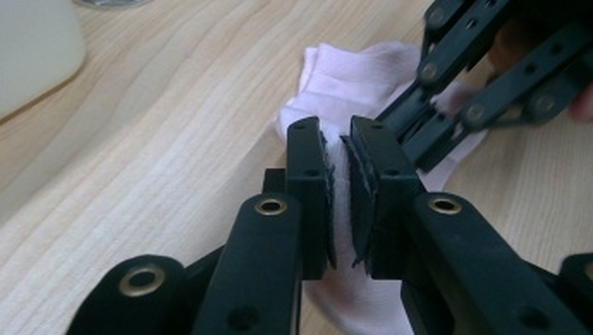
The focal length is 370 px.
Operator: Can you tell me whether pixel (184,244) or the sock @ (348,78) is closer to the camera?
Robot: pixel (184,244)
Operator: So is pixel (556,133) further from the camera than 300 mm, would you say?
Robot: no
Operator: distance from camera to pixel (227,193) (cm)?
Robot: about 16.2 cm
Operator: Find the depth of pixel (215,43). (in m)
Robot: about 0.215 m
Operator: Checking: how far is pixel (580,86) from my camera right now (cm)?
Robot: about 12.3 cm
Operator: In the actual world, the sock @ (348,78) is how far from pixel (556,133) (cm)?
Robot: about 12.5 cm
